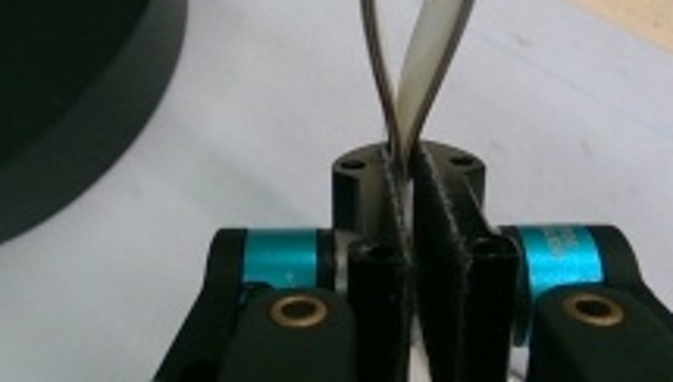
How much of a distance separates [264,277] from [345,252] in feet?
0.036

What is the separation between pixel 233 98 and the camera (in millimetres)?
194

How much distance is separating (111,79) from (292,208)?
0.056 meters

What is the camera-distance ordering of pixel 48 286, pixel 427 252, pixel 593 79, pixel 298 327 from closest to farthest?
pixel 298 327 → pixel 427 252 → pixel 48 286 → pixel 593 79

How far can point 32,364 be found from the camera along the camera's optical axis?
16.6 centimetres

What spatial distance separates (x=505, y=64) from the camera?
0.196 m

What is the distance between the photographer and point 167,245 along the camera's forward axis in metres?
0.177

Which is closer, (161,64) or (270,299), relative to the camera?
(270,299)

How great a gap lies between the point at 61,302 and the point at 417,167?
0.111 m

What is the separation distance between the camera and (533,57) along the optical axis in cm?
19.7

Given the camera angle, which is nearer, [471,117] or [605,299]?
[605,299]

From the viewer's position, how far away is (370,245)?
8.6 cm

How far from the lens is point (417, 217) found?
0.098m

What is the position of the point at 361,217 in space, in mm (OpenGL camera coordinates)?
(3, -4, -93)

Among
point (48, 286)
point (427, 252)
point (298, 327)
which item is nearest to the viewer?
point (298, 327)

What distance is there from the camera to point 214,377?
0.073m

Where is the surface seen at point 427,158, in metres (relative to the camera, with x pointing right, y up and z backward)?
(0.014, 0.005, -0.105)

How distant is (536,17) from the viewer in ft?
0.667

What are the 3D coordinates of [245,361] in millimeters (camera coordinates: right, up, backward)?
(-8, -16, -63)

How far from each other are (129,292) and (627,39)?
157 millimetres

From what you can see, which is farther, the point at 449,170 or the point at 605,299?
the point at 449,170

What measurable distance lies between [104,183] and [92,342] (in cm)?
4.3

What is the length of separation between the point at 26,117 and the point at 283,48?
76 millimetres
